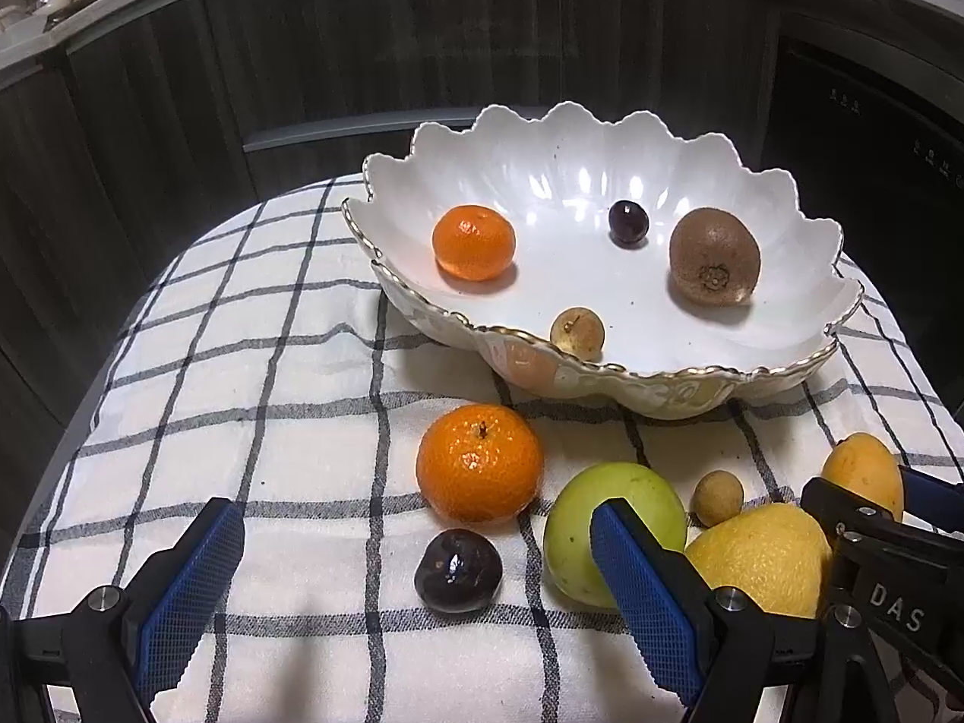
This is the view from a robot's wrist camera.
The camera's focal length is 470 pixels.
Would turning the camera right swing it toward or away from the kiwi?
toward
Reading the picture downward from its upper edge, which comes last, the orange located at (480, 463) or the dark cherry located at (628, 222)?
the orange
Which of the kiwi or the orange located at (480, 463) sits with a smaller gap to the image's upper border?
the kiwi
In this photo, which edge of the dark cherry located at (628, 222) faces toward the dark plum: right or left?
left
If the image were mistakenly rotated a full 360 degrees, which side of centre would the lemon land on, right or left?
right
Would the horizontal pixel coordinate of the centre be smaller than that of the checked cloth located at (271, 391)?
no
